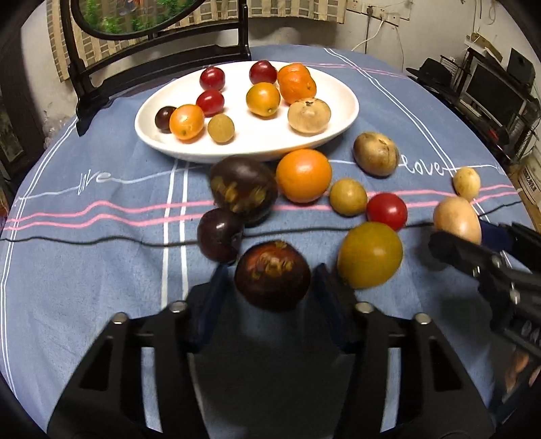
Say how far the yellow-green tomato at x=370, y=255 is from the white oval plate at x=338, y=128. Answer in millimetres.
106 mm
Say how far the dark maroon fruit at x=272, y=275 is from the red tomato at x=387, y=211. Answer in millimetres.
87 mm
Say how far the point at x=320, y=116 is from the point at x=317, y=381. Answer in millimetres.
202 mm
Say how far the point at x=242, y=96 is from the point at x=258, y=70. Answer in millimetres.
46 mm
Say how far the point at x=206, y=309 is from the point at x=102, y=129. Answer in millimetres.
338 mm
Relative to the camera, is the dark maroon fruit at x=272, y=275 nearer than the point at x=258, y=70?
yes
